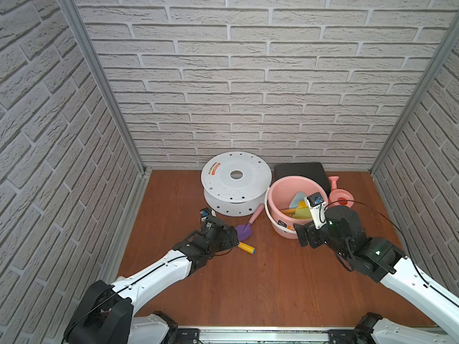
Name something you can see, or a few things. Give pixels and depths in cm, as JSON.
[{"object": "white cable spool", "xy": [234, 184], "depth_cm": 104.6}, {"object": "black tool case", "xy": [317, 167], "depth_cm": 117.7}]
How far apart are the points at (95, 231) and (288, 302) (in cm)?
73.9
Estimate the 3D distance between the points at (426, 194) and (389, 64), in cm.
49.3
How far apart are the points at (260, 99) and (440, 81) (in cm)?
63.2
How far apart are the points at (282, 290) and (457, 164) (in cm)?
70.1
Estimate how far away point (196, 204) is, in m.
1.091
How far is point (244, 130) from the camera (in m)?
1.092
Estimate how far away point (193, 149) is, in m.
1.176
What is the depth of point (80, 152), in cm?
80.6
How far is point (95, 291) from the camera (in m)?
0.436
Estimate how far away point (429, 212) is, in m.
0.893
